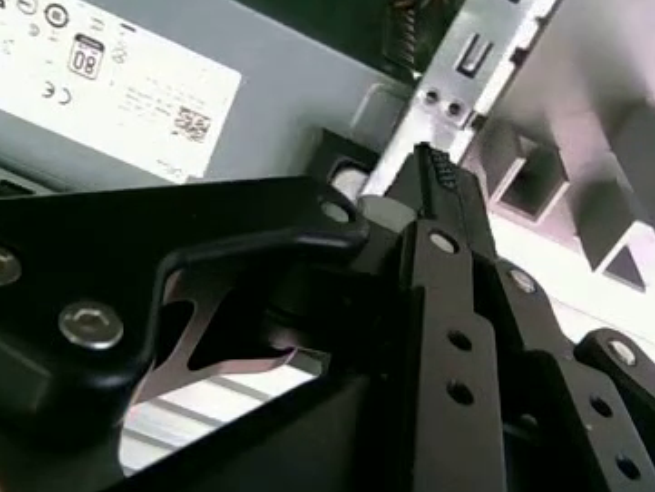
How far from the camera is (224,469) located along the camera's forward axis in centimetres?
7.2

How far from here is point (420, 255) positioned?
11.4 centimetres

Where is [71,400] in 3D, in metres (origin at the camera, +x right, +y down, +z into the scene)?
(-0.025, 0.015, 0.073)

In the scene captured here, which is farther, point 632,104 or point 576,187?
point 576,187

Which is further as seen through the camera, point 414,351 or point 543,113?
point 543,113

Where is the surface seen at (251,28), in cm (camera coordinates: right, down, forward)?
(-2.1, -6.0, 19.9)

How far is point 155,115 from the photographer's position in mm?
216

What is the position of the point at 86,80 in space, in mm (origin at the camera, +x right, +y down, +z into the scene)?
(-69, -48, 213)

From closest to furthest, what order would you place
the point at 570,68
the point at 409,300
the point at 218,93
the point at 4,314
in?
the point at 4,314
the point at 409,300
the point at 218,93
the point at 570,68

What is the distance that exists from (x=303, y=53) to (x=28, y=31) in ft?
0.255

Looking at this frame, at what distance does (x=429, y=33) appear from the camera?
9.72 inches

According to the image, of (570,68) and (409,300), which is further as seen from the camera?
(570,68)

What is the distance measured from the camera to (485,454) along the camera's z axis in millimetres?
77

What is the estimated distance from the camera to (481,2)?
0.175 metres

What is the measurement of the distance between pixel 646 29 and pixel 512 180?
3.77 inches

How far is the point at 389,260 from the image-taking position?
12.2 centimetres

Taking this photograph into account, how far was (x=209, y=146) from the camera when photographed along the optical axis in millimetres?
220

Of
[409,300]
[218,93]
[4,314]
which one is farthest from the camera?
[218,93]

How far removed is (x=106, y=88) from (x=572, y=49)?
228mm

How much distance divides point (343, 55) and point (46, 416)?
148 mm

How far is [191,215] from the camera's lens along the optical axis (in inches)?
4.00

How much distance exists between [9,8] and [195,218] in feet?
0.453

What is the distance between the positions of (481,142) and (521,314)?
0.271 metres
